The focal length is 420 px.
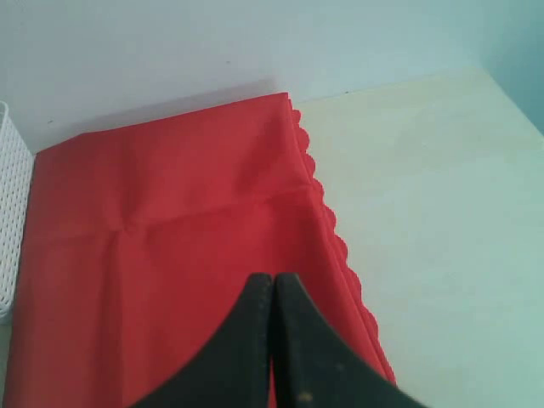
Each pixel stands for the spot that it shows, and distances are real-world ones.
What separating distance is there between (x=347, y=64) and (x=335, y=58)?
0.02 m

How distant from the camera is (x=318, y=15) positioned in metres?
0.45

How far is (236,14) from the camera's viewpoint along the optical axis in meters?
0.42

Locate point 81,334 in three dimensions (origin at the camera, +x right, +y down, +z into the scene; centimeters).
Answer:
(-16.2, 12.6, 36.2)

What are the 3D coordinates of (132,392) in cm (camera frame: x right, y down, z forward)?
(-10.9, 16.2, 33.5)

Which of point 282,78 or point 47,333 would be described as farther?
point 282,78

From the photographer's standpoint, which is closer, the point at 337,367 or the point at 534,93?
the point at 337,367

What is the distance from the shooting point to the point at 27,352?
13.96 inches

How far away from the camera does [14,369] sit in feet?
1.14

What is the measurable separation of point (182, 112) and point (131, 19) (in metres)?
0.14

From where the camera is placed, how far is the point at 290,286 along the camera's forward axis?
0.11 meters

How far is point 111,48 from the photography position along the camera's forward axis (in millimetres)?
426

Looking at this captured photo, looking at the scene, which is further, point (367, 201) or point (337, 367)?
point (367, 201)

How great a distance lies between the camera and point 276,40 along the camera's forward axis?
0.46m

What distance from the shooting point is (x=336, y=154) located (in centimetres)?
48.6

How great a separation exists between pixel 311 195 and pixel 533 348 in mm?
228

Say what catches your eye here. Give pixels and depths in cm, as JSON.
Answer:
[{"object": "red cloth", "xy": [171, 230], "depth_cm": 42.1}]
